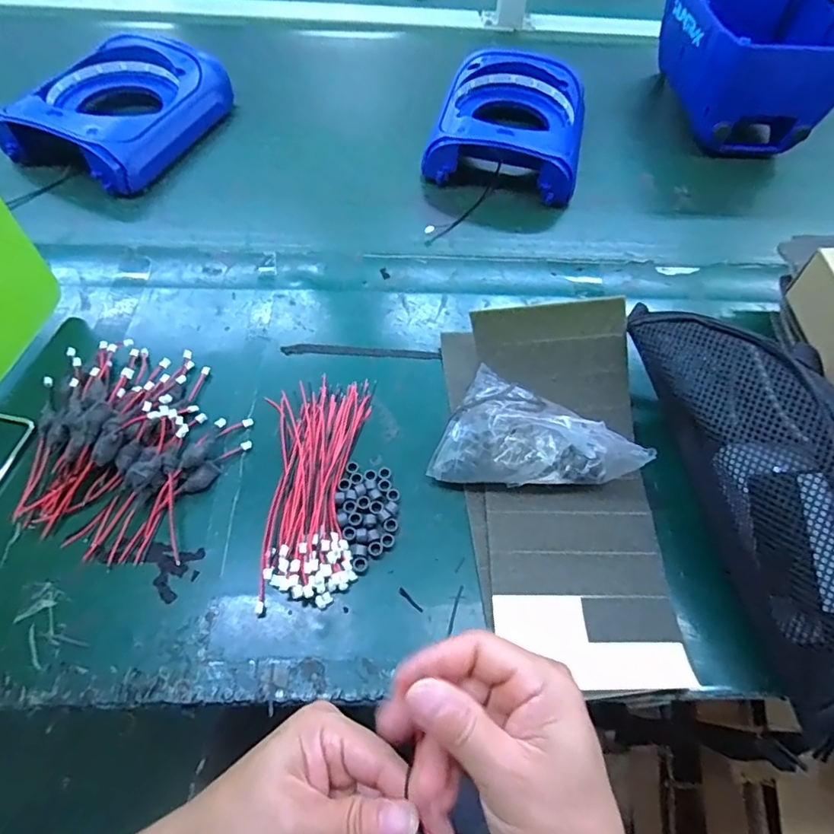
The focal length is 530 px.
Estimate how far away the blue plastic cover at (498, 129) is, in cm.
63.9
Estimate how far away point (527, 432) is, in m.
0.358
